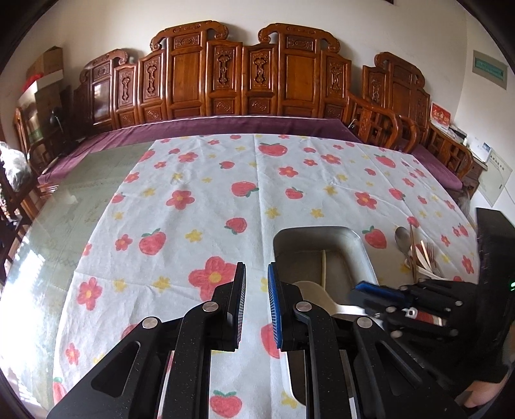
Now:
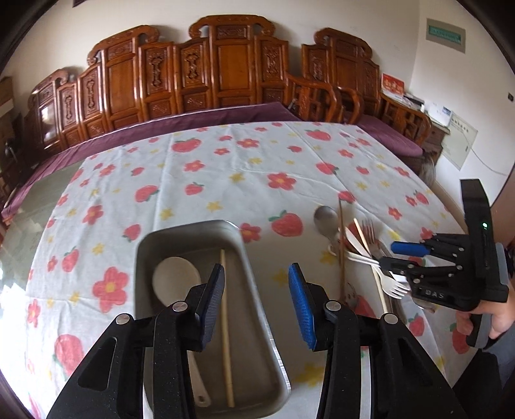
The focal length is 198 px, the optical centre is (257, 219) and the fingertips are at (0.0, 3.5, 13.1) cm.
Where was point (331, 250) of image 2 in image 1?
[406, 263]
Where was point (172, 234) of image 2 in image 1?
[301, 233]
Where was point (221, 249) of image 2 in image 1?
[324, 252]
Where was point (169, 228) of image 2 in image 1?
[300, 228]
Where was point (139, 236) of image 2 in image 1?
[246, 230]
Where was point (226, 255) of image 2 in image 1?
[328, 258]
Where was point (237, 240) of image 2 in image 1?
[353, 247]
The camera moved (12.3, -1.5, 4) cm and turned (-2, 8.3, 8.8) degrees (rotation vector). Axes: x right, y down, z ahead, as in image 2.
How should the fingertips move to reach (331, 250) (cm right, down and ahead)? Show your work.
In image 1: (406, 263)
Lens distortion: too large to triangulate
Depth by eye ≈ 26.6 cm
Right of the camera ≈ 10.5 cm
Down from the camera ≈ 4.4 cm
From the fingertips = (right, down, depth) - fingertips = (10.5, 4.4, 26.6) - (0.0, 3.5, 13.1) = (10.5, 0.9, 13.5) cm
Between the fingers? no
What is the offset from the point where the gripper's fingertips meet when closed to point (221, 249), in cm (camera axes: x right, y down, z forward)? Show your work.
In image 1: (324, 252)
Lens distortion: too large to triangulate
Depth by eye ≈ 25.5 cm
Right of the camera = (x - centre x) * depth / focal length = (221 - 257) * 25.5 / 198 = -4.6 cm
Down from the camera = (y - centre y) * depth / focal length = (249 - 219) * 25.5 / 198 = 3.9 cm
From the fingertips = (right, down, depth) - fingertips = (-4.6, 3.9, 25.5) - (0.0, 3.5, 13.1) = (-4.6, 0.4, 12.4) cm
Between the fingers? no
